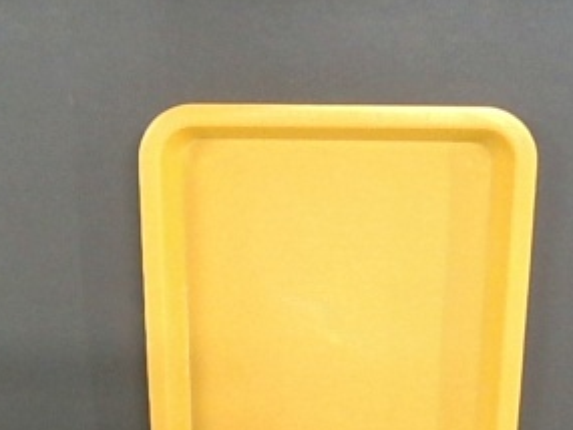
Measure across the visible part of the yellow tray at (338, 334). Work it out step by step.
True span ~ 26.6 cm
Edge pixels: (145, 331), (525, 335)
Apparent span = sqrt((525 - 145)**2 + (335 - 331)**2) = 380 px
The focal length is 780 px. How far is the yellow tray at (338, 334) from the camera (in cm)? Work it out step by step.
Distance from the camera = focal length * true span / apparent span = 780 * 26.6 / 380 = 54.6 cm
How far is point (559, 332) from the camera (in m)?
0.57
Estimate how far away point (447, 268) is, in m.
0.56
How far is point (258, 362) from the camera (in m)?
0.58
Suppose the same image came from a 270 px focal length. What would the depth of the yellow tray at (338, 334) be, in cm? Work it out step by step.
Distance from the camera = focal length * true span / apparent span = 270 * 26.6 / 380 = 18.9 cm
